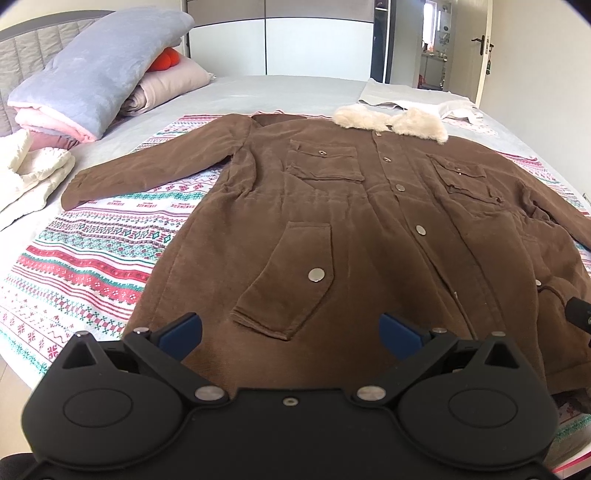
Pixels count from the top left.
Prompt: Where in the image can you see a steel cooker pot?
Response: I don't see a steel cooker pot.

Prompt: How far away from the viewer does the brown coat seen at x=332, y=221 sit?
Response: The brown coat seen at x=332, y=221 appears at a camera distance of 29.3 cm.

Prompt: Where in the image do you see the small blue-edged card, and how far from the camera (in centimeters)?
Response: This photo doesn't show any small blue-edged card.

